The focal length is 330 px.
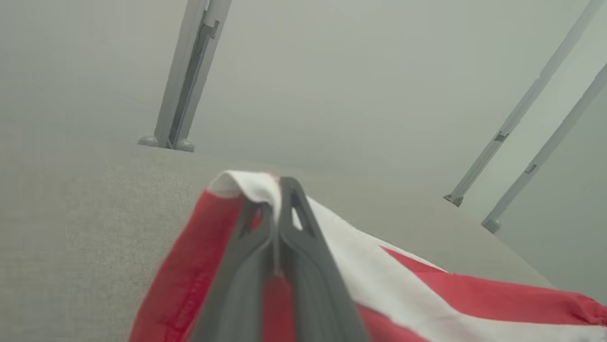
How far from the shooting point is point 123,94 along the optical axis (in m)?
0.591

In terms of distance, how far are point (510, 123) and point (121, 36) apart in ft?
3.774

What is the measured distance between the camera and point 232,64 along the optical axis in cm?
66.2

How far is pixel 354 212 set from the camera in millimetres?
472

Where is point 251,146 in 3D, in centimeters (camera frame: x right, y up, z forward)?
(-12.6, 5.9, 78.7)

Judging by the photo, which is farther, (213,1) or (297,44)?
(297,44)

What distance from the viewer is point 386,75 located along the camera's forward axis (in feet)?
2.709

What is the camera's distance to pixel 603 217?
0.899m

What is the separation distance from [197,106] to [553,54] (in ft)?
3.469

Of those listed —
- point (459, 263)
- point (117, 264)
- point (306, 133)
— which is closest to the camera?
point (117, 264)

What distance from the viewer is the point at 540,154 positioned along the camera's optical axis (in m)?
1.056

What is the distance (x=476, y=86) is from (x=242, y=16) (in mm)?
703

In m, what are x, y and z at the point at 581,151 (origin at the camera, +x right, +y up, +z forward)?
(0.778, 0.055, 0.948)

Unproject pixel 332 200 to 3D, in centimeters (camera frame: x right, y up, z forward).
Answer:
(4.0, -4.1, 47.4)

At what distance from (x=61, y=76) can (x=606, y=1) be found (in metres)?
1.390

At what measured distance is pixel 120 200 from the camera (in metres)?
0.287

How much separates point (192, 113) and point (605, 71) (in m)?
1.106

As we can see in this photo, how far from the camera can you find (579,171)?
0.949 metres

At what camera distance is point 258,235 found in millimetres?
83

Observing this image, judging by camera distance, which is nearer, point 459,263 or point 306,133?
point 459,263

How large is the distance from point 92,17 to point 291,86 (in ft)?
1.316

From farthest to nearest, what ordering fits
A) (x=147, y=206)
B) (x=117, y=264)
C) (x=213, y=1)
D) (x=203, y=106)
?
(x=203, y=106) → (x=213, y=1) → (x=147, y=206) → (x=117, y=264)

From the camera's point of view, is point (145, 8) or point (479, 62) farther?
point (479, 62)
